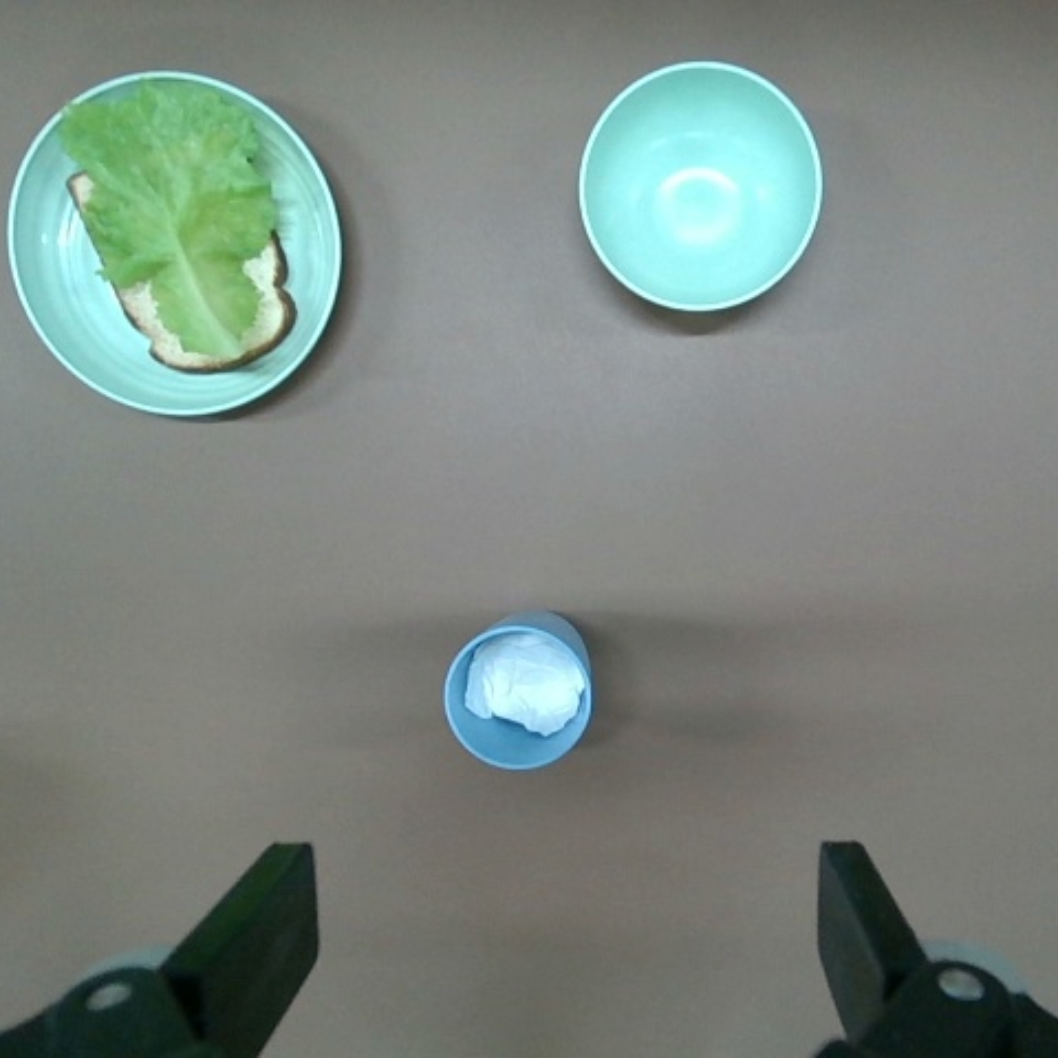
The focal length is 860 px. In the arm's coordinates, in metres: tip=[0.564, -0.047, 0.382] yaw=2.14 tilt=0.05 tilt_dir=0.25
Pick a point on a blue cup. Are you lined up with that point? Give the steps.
Blue cup: pixel (501, 743)
Spot straight below the gripper: (618, 551)
Offset right in the image: about -0.067 m
Offset up in the image: about -0.097 m
Image right, in the arm's axes = (cos(yaw), sin(yaw)) = (cos(2.14), sin(2.14)) = (-0.539, 0.842)
Image up, in the arm's axes = (-sin(yaw), cos(yaw)) = (-0.842, -0.539)
Move = offset right * image right + offset up * image up = -0.067 * (-0.539, 0.842) + (-0.097) * (-0.842, -0.539) = (0.118, -0.004) m
Goal = tip + move = (0.564, -0.047) + (0.118, -0.004) = (0.682, -0.051) m
Length of the move = sqrt(0.118^2 + (-0.004)^2) = 0.118 m
Lined up (within 0.02 m)? 0.118 >= 0.02, so no
